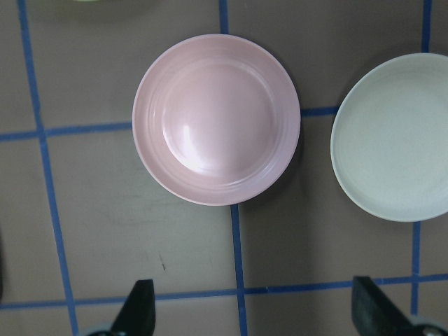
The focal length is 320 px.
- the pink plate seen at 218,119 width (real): 0.202 m.
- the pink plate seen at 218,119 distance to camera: 0.405 m.
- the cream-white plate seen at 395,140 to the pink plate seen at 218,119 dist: 0.221 m.
